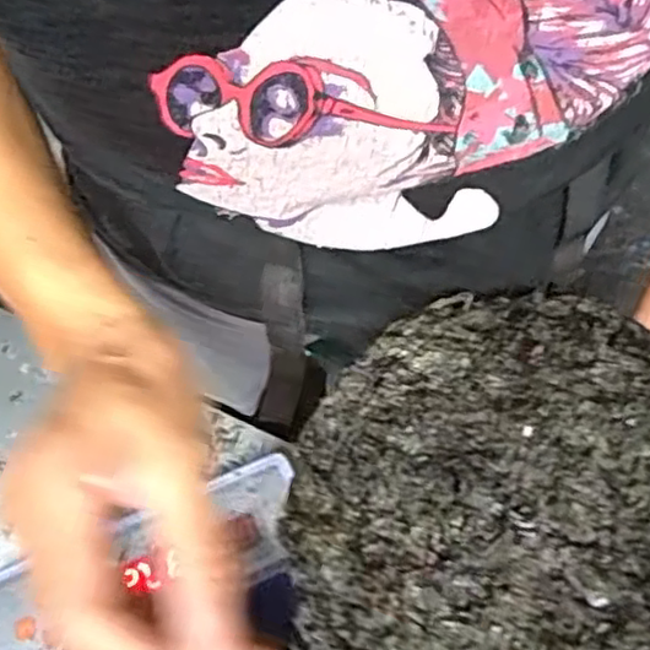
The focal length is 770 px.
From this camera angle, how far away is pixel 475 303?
0.385 m

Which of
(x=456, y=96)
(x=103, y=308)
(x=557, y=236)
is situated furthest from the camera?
(x=557, y=236)

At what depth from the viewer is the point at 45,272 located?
0.302 metres

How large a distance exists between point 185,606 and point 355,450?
13.3cm

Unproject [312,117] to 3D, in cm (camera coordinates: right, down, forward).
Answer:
(-0.5, -6.8, 24.5)

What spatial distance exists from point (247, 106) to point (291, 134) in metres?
0.019

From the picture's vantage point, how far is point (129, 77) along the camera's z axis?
23.0cm

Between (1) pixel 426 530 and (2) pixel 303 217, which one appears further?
(1) pixel 426 530

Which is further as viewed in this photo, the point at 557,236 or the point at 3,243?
the point at 557,236

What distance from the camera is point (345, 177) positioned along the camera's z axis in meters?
0.279

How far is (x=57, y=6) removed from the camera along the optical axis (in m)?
0.207

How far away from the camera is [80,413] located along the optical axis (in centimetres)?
25.6

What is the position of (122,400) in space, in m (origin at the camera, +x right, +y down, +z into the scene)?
(-0.070, 0.025, 0.262)

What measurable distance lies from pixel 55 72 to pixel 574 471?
259mm

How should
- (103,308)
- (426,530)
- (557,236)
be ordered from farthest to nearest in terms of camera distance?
(557,236) > (426,530) > (103,308)

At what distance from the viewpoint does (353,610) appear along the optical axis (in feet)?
1.108

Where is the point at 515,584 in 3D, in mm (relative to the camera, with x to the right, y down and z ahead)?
(75, 102, 328)

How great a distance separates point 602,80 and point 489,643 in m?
0.217

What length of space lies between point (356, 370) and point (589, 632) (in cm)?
14.2

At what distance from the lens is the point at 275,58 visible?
22.6cm

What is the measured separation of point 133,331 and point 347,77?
0.124m

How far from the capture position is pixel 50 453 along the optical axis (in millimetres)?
246

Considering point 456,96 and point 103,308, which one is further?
point 103,308
